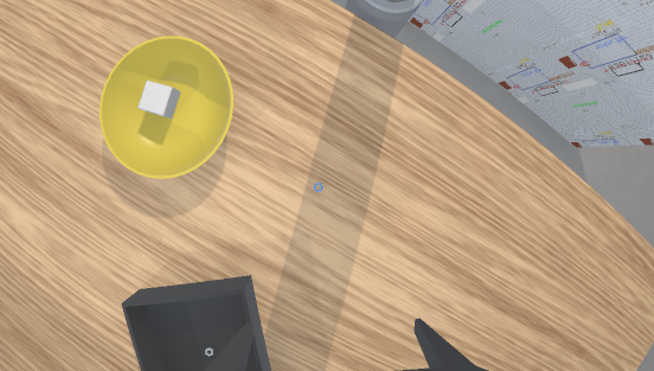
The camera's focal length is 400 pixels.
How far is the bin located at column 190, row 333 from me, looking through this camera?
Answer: 463 millimeters
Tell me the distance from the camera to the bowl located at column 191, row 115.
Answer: 449 millimeters
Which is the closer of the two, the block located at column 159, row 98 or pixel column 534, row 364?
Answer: the block located at column 159, row 98
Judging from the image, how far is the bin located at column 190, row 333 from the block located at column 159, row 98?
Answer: 286 millimeters
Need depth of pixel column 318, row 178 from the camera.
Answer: 465 millimeters
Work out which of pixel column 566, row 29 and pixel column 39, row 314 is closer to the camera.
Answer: pixel column 39, row 314
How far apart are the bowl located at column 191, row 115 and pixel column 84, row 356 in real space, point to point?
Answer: 367 millimeters
